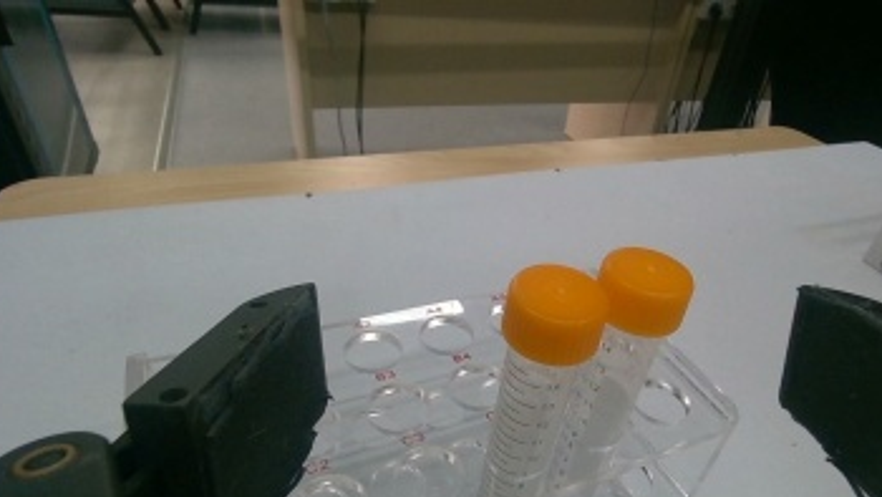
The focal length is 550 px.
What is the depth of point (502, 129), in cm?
235.0
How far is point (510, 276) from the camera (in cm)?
32.8
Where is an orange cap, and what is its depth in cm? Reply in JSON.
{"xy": [558, 301], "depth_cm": 10.9}
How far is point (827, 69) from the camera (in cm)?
127.1
